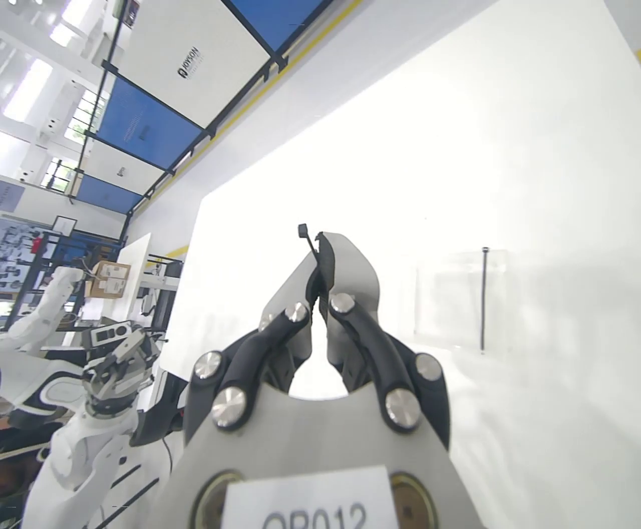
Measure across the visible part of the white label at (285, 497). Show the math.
Physical size ≈ 3.3 cm
Edge pixels: (225, 497), (392, 497)
Apparent size = 392 − 225 = 167 px
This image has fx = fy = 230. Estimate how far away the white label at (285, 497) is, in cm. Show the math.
Depth = focal length × physical size / apparent size = 230 × 3.3 / 167 = 4.5 cm
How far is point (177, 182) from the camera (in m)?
3.190
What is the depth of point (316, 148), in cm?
49.5
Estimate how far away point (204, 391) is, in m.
0.065
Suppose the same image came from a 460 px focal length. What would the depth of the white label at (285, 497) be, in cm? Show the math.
Depth = focal length × physical size / apparent size = 460 × 3.3 / 167 = 9.1 cm
